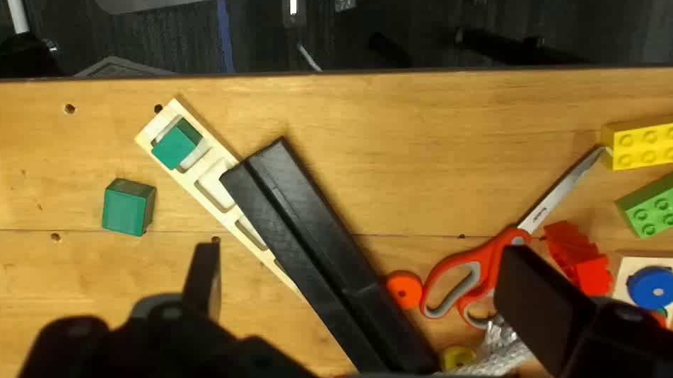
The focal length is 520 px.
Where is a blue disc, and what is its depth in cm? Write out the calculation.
Location: (652, 285)
Edges: (644, 268), (664, 307)
Apparent span = √((664 − 644)² + (307 − 268)²) = 44 px
True span ≈ 3.7 cm
Depth = focal length × true span / apparent span = 520 × 3.7 / 44 = 43.7 cm
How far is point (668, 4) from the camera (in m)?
1.150
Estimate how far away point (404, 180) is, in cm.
44.1
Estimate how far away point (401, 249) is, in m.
0.468
